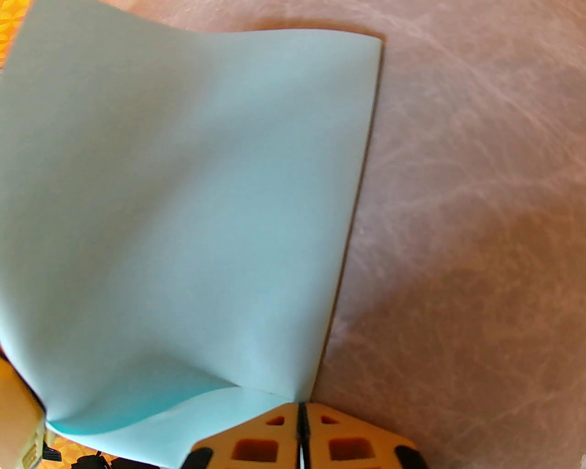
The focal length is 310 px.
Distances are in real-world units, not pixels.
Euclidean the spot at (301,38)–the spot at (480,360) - 8 centimeters
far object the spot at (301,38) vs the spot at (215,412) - the spot at (215,412)
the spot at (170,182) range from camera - 8 centimeters
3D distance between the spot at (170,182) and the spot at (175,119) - 2 centimeters
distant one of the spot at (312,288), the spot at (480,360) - the spot at (312,288)
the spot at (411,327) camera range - 6 centimeters
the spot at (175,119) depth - 8 centimeters
